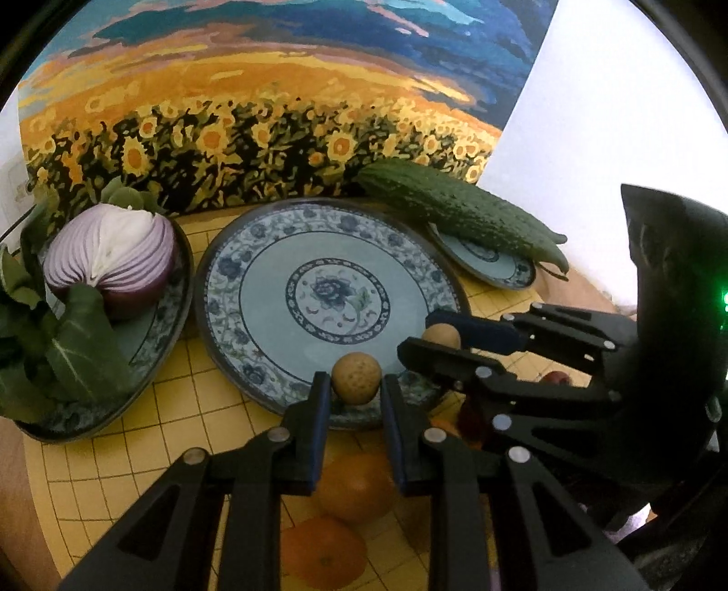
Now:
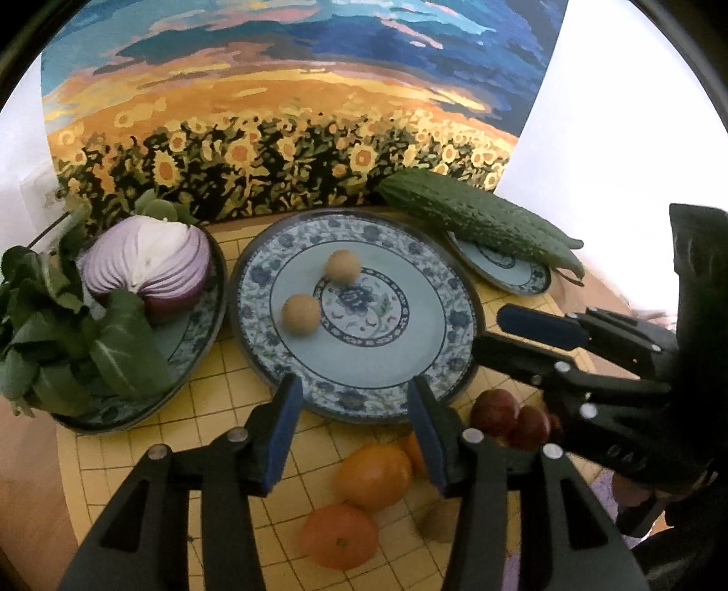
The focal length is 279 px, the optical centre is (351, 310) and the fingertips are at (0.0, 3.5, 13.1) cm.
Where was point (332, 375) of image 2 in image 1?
[307, 375]
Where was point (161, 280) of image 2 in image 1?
[122, 272]
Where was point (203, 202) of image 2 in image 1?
[172, 192]
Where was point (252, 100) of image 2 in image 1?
[228, 83]
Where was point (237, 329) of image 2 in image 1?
[203, 326]
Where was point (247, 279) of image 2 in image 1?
[215, 272]
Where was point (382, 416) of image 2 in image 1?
[364, 420]
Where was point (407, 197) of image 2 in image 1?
[388, 186]
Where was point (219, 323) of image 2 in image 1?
[183, 318]
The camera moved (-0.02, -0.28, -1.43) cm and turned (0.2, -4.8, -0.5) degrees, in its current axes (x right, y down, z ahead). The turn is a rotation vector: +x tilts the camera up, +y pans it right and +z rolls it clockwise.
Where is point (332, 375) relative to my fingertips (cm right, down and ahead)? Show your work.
In image 1: (307, 375)
Lens distortion: small
With the camera's turn undone = (307, 375) rotated by (-0.2, 4.8, 0.5) degrees = (330, 375)
Shift in x = 330 - 332 = -2 px, too small to triangulate
Estimated depth ≈ 15.5 cm
Right of the camera = (x - centre x) × depth / focal length = (332 - 351) × 15.5 / 279 = -1.1 cm
Down from the camera = (y - centre y) × depth / focal length = (375 - 310) × 15.5 / 279 = 3.6 cm
Offset = (right, down, depth) - fingertips = (-1.1, 3.6, 15.5) - (0.0, 3.5, 13.1) = (-1.1, 0.1, 2.4) cm
Between the fingers? no
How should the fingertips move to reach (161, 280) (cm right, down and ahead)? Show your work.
In image 1: (122, 272)
Lens distortion: too large to triangulate
Estimated depth ≈ 12.2 cm
Right of the camera ≈ -10.0 cm
Down from the camera ≈ -1.6 cm
Offset = (right, down, depth) - fingertips = (-10.0, -1.6, 12.2) - (0.0, 3.5, 13.1) = (-10.0, -5.1, -0.9) cm
Between the fingers? no
